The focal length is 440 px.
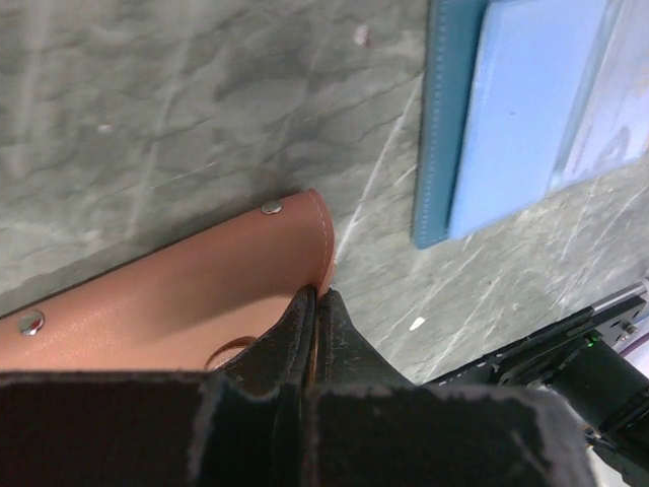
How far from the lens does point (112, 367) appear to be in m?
0.146

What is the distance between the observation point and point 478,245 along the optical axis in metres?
0.224

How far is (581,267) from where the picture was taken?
1.004 ft

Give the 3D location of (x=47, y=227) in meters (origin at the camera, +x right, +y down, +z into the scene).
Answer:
(-0.074, -0.004, 0.119)

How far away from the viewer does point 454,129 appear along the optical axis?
0.157 m

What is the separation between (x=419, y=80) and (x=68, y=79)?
4.03 inches

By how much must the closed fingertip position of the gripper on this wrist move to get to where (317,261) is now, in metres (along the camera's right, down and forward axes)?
(-0.002, -0.012, 0.003)

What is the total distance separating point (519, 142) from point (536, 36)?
41 millimetres

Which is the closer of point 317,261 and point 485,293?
point 317,261

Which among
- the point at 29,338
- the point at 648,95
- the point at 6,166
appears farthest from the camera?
the point at 648,95

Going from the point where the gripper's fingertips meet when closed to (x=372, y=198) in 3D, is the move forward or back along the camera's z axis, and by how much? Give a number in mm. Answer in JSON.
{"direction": "forward", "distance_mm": 19}

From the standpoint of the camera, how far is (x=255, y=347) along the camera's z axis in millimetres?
93

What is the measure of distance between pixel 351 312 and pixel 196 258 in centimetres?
9.1

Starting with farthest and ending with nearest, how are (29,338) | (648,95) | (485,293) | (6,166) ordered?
1. (485,293)
2. (648,95)
3. (29,338)
4. (6,166)

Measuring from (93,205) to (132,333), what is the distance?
0.140ft

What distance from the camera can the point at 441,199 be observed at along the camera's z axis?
0.179 m

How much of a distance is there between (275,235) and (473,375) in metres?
0.249

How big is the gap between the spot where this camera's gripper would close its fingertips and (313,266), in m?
0.012

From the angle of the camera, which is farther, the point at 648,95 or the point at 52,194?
the point at 648,95

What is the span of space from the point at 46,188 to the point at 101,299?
0.036 meters

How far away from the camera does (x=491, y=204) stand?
0.605 feet

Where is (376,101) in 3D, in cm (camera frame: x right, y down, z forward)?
(1.7, -4.6, 14.3)

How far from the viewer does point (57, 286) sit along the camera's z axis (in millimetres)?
130

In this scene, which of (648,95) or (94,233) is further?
(648,95)

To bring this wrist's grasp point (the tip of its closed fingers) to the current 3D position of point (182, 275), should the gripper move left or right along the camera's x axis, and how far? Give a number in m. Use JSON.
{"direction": "left", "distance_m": 0.043}

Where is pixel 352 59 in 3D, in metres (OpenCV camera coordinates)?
(0.008, -0.055, 0.130)

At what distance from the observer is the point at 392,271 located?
0.665 ft
